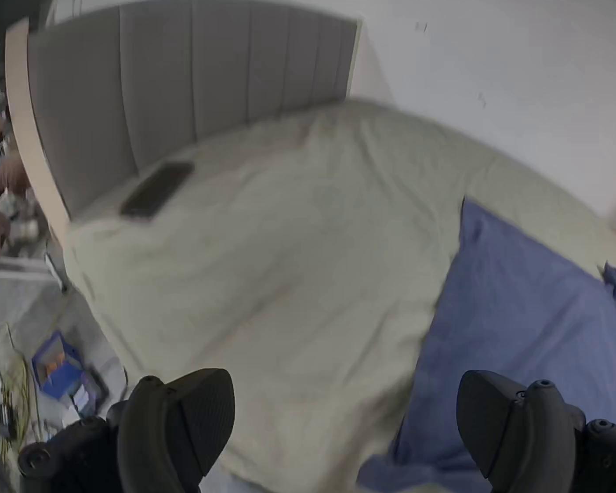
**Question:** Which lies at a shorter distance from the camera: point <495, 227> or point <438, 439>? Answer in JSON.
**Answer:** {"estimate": "point <438, 439>"}

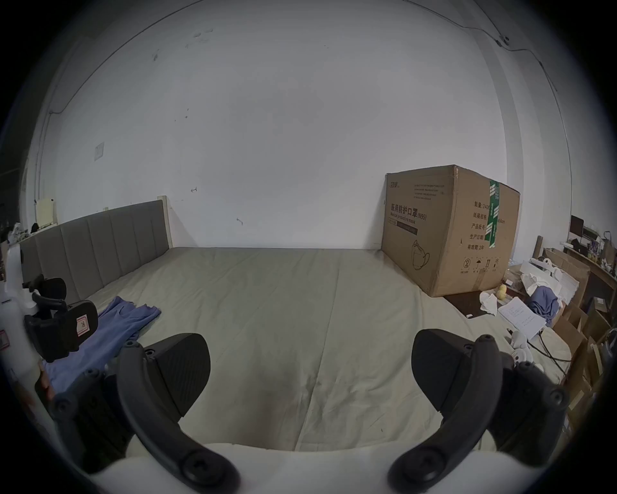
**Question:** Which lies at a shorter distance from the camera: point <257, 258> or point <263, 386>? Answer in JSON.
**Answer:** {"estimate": "point <263, 386>"}

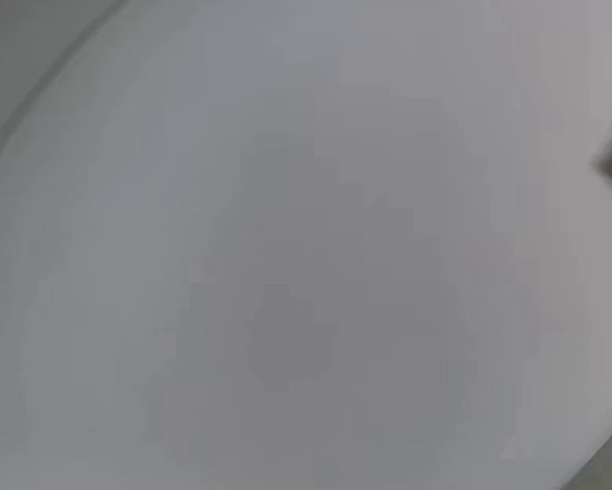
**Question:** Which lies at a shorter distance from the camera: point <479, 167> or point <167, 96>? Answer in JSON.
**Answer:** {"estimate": "point <479, 167>"}

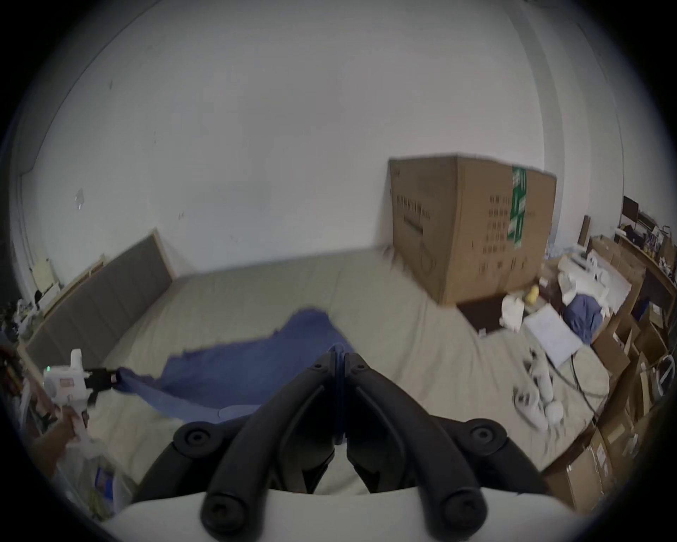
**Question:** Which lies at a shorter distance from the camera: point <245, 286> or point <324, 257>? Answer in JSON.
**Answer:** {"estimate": "point <245, 286>"}

